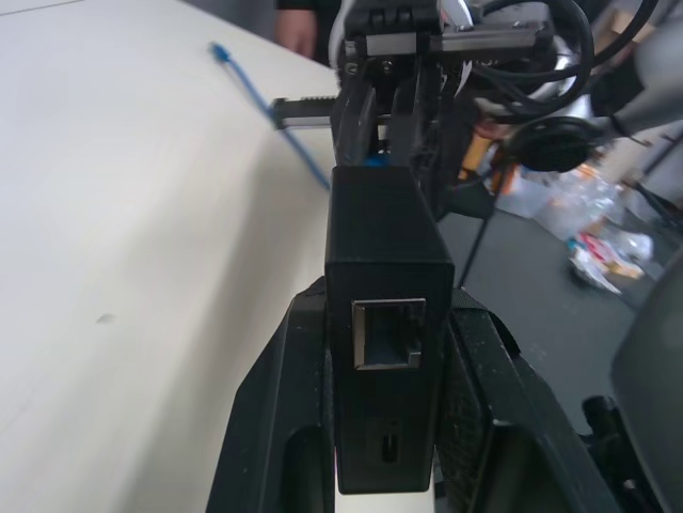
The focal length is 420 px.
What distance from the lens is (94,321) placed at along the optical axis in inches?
7.44

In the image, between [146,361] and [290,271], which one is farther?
[290,271]

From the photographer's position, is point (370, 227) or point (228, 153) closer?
point (370, 227)

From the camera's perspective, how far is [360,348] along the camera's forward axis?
7.2 cm

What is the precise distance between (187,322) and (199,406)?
0.04m

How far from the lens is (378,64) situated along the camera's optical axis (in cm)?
15.9

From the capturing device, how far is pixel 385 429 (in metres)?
0.08

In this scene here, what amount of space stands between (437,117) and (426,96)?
0.039 ft

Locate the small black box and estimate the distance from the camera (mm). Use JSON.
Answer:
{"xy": [384, 321], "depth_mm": 71}

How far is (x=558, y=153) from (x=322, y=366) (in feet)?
1.03

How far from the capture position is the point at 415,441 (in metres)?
0.08

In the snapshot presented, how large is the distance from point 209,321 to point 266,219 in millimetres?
96

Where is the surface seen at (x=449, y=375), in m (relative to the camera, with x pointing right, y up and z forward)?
(0.019, -0.020, 0.072)

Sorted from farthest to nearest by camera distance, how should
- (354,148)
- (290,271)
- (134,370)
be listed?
(290,271) > (134,370) > (354,148)

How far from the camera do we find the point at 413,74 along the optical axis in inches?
6.21

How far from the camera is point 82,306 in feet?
0.63

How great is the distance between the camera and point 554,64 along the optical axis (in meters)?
0.26

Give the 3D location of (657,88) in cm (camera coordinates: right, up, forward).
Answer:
(22.0, 11.9, 28.8)
